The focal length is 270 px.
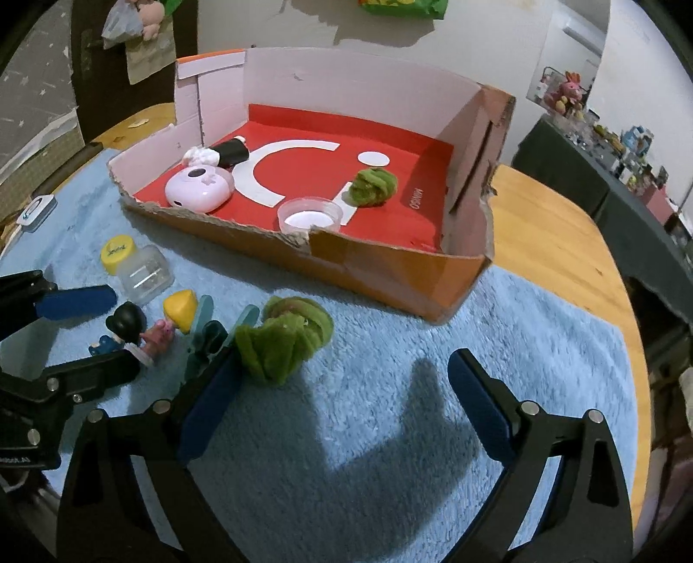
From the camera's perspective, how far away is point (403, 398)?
0.370 feet

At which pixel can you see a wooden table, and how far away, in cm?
[542,225], 21.3 cm

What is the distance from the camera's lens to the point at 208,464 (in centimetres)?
8.8

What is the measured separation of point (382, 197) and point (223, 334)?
0.449 feet

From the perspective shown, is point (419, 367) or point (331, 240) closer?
point (331, 240)

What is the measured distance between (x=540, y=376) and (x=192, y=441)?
17.3 centimetres

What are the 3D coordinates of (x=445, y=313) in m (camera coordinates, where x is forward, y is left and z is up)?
(0.123, -0.052, -0.007)

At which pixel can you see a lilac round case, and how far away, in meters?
(197, 189), 0.148 meters

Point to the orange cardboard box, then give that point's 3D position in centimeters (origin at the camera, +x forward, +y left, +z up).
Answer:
(390, 269), at (10.4, -2.0, 1.2)

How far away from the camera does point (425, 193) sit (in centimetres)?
20.1

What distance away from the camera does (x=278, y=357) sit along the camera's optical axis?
10.0cm

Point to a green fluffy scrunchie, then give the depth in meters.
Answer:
[282, 342], 0.099 meters

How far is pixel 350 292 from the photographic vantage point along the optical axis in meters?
0.141

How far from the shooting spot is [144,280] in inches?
5.06

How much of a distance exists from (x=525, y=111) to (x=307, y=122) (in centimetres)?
99.8

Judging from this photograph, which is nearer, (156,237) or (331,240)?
(331,240)

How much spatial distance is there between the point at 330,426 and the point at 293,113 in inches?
12.14

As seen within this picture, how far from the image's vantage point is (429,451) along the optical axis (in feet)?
0.325

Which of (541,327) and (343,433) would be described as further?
(541,327)

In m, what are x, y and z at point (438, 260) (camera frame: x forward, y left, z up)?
(0.092, -0.037, 0.014)

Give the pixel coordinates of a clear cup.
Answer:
[310,215]

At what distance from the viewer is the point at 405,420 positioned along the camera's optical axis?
0.107 meters
